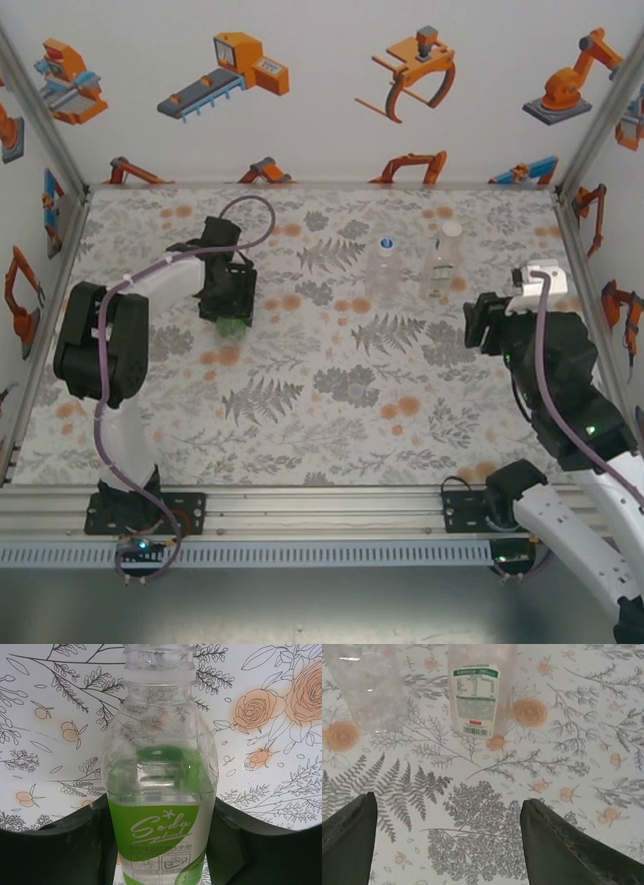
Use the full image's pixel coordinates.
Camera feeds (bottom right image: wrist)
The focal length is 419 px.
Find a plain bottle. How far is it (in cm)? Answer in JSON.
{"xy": [363, 673], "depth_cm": 38.5}
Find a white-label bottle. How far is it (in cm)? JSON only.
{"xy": [481, 657], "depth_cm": 35.1}
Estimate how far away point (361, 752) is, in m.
0.47
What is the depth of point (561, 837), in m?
0.10
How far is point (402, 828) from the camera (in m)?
0.42
